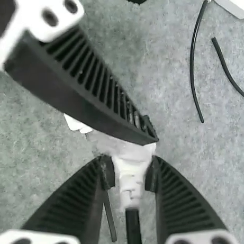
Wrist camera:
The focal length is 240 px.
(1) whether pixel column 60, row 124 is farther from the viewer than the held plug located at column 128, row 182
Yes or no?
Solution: Yes.
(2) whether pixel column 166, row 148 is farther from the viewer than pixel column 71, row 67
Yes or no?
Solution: Yes.
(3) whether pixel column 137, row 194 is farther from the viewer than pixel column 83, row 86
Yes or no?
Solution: Yes.
